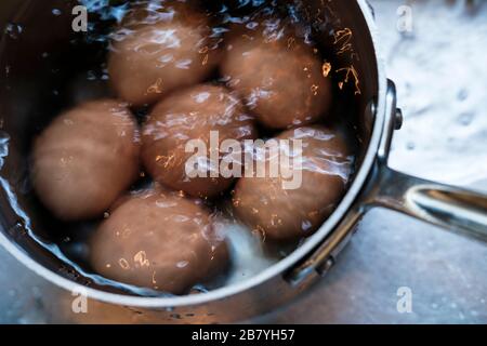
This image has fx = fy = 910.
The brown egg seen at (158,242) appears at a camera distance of 14 inches.
